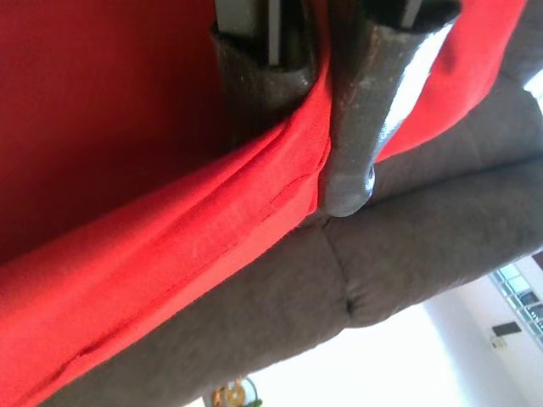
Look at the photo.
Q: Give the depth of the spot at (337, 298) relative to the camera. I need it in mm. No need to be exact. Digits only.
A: 606
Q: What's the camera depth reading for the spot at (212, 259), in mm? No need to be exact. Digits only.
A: 64
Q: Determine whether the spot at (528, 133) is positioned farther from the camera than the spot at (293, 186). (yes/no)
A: Yes.
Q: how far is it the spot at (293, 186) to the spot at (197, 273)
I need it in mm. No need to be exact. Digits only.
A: 25
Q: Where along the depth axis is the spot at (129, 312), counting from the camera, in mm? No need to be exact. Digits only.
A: 62
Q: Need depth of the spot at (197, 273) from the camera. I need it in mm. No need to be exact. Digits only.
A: 64
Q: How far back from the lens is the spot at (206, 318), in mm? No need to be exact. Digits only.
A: 518
